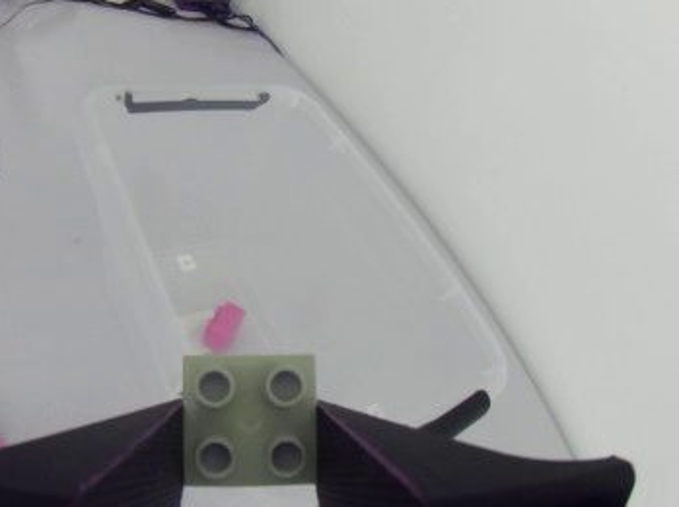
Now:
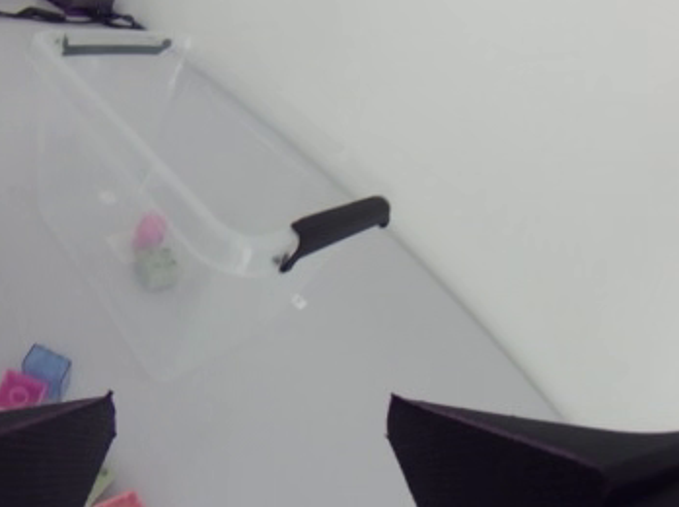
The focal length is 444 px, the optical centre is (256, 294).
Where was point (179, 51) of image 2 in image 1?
[281, 105]
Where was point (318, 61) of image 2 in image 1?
[449, 109]
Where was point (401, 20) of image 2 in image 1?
[549, 80]
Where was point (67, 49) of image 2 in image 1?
[131, 107]
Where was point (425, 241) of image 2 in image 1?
[530, 341]
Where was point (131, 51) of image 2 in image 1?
[216, 107]
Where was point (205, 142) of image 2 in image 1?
[298, 228]
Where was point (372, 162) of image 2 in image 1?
[492, 240]
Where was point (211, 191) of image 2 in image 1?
[297, 286]
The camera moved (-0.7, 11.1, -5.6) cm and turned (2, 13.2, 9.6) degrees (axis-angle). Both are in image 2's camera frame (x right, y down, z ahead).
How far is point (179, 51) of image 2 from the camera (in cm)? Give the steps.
Match in image 1: (281, 105)
Lens distortion: too large to triangulate
Depth ~ 39.6 cm
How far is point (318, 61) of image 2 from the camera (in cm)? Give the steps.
Match in image 1: (449, 109)
Lens distortion: too large to triangulate
Depth ~ 64.5 cm
